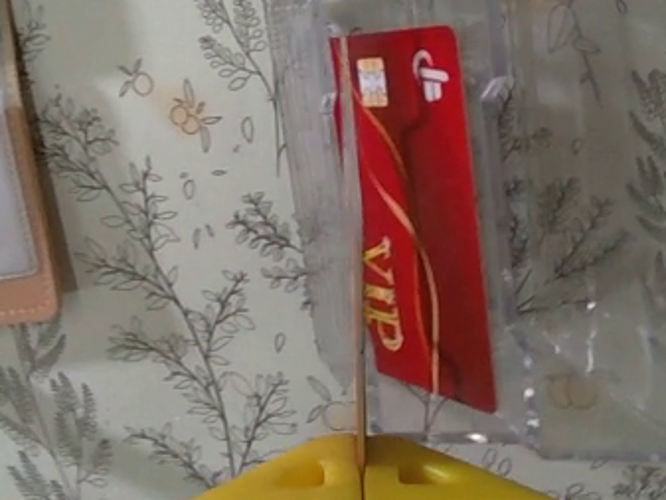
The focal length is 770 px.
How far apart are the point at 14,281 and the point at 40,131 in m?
0.042

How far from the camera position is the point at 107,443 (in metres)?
0.239

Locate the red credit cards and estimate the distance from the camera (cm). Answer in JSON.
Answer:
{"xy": [410, 240], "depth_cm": 17.6}

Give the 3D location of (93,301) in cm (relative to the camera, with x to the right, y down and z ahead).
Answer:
(-6.9, 1.4, 22.5)

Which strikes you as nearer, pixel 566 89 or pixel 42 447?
pixel 566 89

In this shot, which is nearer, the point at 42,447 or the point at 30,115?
the point at 30,115

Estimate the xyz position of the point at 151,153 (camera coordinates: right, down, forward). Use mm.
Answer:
(-50, -27, 210)

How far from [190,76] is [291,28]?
3.0 cm

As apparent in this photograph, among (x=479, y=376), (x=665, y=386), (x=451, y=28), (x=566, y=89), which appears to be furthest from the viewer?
(x=665, y=386)

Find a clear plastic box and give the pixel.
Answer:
[583, 202]

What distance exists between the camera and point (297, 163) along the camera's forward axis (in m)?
0.207

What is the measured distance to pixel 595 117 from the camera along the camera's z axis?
0.196 meters

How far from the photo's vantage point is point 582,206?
203mm

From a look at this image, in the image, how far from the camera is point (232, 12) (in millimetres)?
197

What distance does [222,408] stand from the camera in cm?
23.2

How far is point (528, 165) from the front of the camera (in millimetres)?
201

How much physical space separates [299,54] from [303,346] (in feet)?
0.269

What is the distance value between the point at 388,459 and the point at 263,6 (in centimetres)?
14.2

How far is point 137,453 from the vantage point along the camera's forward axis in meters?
0.239
